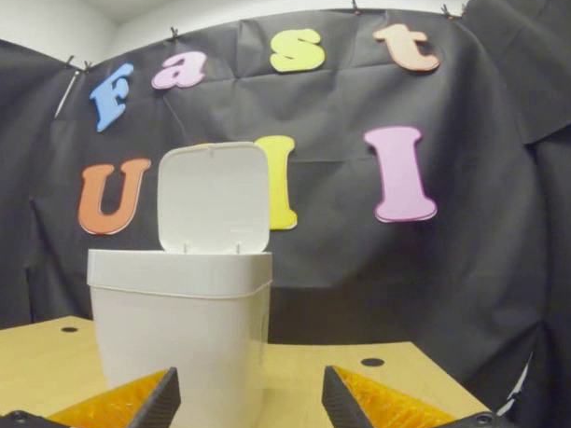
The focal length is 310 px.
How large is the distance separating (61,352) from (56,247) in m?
0.59

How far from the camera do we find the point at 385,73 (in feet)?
2.70

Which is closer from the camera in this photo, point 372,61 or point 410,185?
point 410,185

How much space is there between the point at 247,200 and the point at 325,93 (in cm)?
61.5

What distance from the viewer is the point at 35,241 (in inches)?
35.87

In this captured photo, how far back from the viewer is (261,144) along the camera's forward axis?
0.86 m

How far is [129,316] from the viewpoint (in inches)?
10.15

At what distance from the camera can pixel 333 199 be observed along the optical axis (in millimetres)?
783

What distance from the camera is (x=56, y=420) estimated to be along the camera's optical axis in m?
0.06

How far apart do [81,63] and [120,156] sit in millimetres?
989

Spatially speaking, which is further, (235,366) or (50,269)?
(50,269)

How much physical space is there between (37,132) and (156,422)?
1.50m

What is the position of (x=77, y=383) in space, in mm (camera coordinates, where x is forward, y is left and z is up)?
(373, 394, -360)

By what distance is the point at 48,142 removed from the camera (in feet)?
3.39

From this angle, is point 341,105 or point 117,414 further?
point 341,105

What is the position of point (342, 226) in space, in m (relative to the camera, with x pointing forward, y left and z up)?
(0.760, -0.149, -0.034)

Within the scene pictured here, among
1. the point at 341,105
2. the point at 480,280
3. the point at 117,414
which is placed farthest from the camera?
the point at 341,105

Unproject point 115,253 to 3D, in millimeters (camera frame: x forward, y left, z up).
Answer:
(268, 175, -43)

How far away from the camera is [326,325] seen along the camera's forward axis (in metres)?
0.74

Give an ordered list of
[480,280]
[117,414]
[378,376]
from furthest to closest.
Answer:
[480,280]
[378,376]
[117,414]

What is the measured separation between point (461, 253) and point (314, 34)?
96.6 cm

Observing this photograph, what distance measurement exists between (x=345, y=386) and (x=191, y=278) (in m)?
0.19

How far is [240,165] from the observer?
46.3cm
